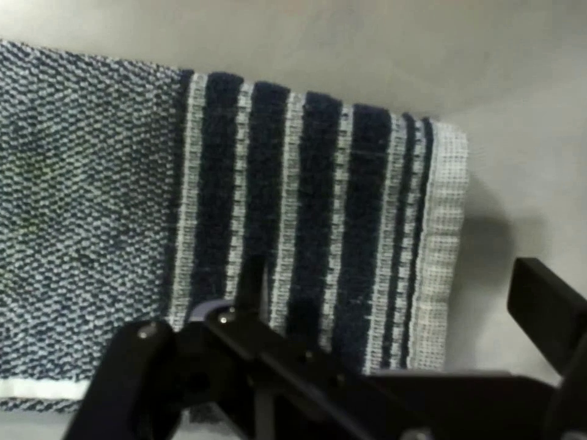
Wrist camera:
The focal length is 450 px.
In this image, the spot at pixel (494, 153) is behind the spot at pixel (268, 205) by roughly 0.026 meters.
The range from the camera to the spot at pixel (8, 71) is 0.175 meters.
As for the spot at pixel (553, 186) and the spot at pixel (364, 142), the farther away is the spot at pixel (553, 186).
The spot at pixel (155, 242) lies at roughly 0.170 meters from the camera.
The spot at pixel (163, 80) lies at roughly 0.171 meters from the camera.
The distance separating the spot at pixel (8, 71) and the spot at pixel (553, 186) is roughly 0.229 meters.
